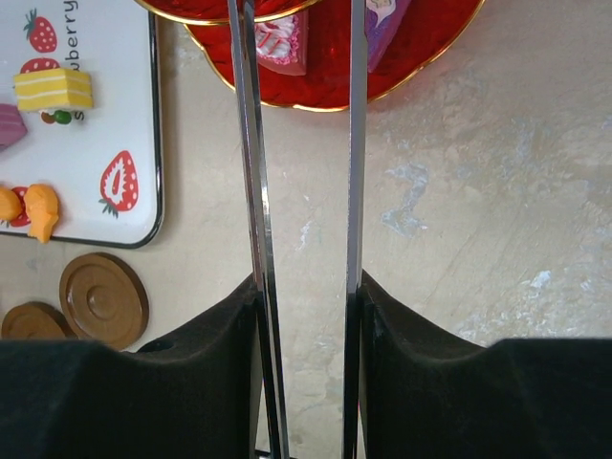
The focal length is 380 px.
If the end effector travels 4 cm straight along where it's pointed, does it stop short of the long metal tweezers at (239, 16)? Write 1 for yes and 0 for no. 0
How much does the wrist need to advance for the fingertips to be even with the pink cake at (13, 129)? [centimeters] 23.9 cm.
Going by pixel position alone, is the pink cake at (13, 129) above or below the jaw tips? The pink cake at (13, 129) appears above the jaw tips in the image.
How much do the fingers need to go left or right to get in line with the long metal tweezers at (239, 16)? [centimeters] Probably 1.8 cm to the left.
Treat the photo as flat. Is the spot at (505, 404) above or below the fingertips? The spot at (505, 404) appears below the fingertips in the photo.
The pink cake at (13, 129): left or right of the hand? It's left for the pink cake at (13, 129).
